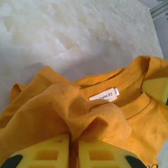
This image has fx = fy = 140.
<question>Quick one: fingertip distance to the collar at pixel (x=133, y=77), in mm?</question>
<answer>Approx. 146 millimetres.</answer>
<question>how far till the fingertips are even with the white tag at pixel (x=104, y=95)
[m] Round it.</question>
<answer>Approx. 0.10 metres.</answer>
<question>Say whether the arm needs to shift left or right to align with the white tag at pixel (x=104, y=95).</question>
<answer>Right.</answer>
